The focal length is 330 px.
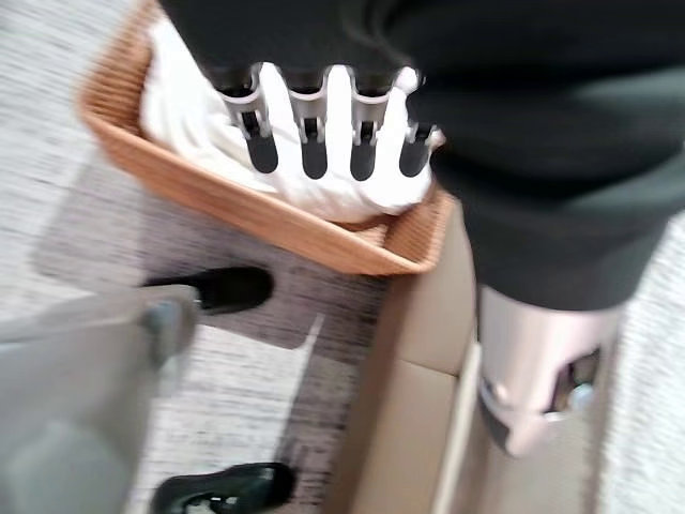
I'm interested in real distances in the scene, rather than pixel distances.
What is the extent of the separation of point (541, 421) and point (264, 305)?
490 millimetres

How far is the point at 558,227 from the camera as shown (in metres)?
0.085

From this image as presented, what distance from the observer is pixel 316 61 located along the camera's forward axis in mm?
71

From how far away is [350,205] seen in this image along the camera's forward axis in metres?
0.475

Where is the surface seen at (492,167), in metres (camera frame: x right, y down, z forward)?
(0.037, -0.028, 0.088)

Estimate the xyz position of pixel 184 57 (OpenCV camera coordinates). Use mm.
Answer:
(-195, -258, 393)

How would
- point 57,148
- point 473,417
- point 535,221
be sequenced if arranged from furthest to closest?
point 57,148 > point 473,417 > point 535,221

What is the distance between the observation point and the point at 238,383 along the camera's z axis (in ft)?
1.890

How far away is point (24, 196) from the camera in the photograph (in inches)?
19.75

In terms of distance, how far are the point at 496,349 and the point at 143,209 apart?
587 millimetres

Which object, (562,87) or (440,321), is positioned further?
(440,321)

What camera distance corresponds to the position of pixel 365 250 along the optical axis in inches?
16.15

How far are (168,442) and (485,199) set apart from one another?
62.6 cm

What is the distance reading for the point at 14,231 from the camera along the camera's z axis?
0.492 m

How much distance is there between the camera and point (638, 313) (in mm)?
318

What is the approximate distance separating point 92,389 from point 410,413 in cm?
32.3

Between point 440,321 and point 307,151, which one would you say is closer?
point 307,151

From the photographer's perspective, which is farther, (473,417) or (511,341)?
(473,417)

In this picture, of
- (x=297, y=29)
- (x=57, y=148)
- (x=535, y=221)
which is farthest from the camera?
(x=57, y=148)

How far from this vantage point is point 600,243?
94 mm

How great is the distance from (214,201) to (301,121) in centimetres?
32.3

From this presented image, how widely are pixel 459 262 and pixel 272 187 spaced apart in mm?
267

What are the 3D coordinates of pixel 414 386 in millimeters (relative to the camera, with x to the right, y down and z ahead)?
(80, 137, 415)
